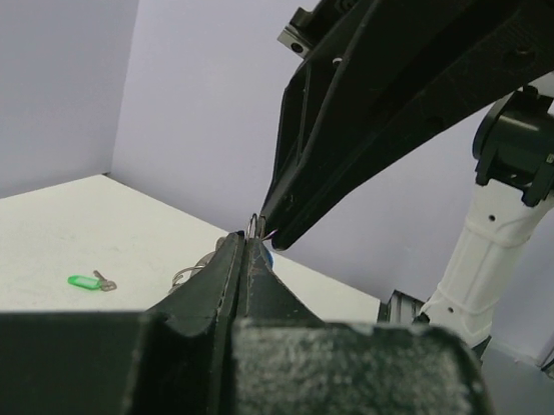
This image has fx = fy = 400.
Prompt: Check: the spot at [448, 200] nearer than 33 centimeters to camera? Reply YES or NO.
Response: NO

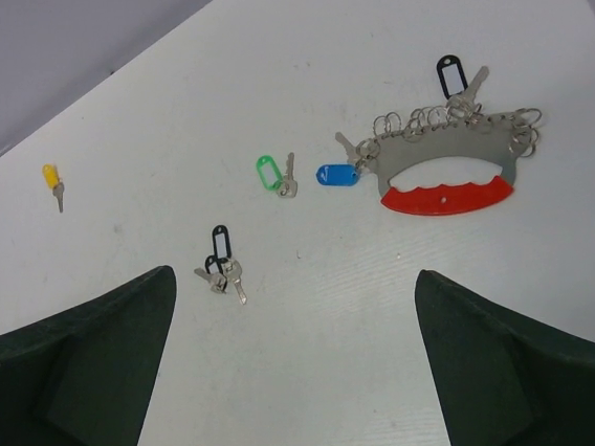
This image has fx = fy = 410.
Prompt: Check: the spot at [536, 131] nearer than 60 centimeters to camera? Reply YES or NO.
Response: YES

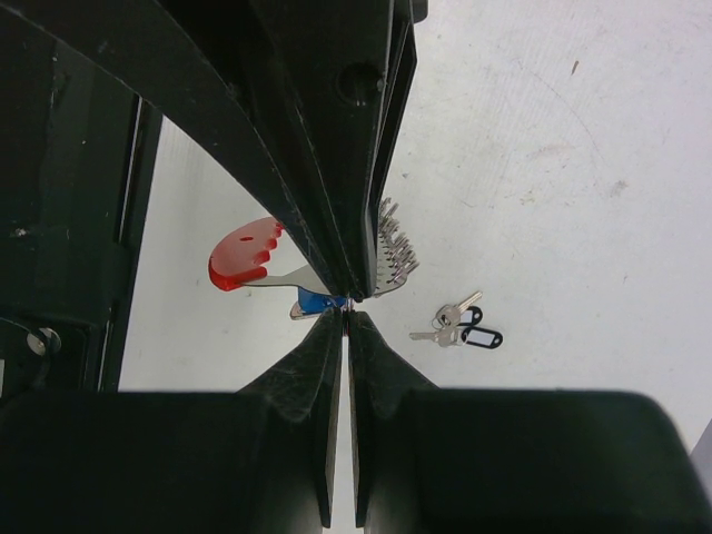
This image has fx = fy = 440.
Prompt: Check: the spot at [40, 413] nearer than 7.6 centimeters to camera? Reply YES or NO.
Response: YES

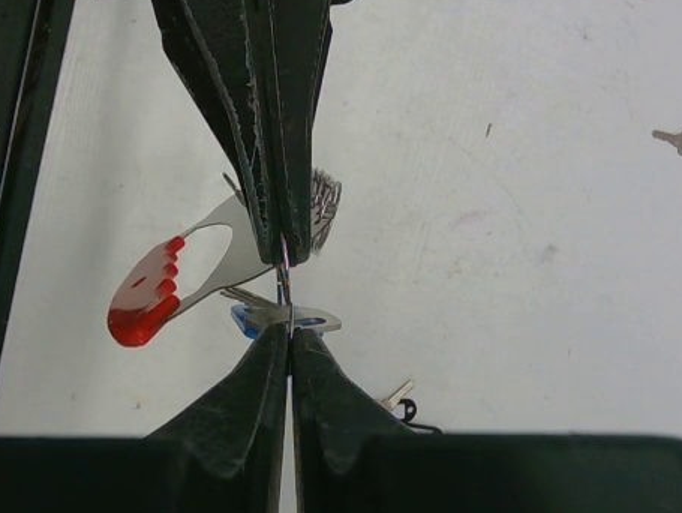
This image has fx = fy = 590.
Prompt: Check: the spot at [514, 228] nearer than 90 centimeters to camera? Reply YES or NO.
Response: YES

